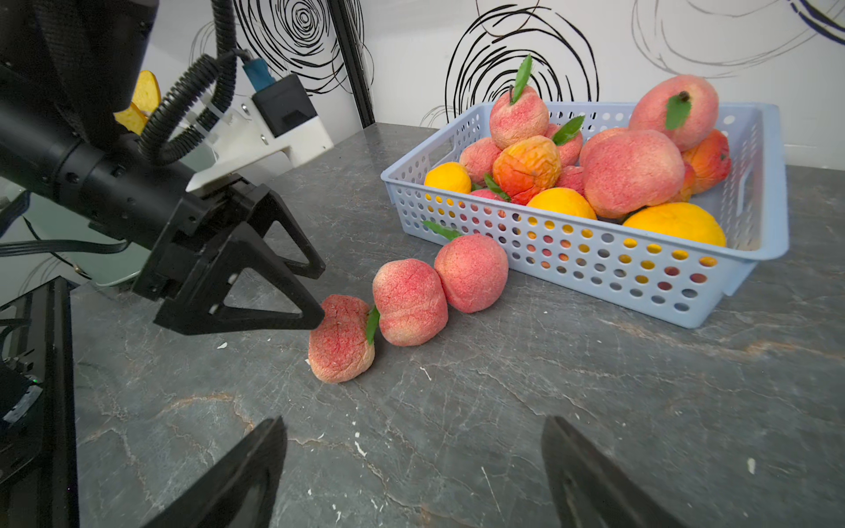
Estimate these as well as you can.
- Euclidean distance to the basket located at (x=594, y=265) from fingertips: 226 millimetres
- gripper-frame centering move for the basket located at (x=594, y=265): right 153 millimetres, down 28 millimetres
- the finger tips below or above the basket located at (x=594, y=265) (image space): below
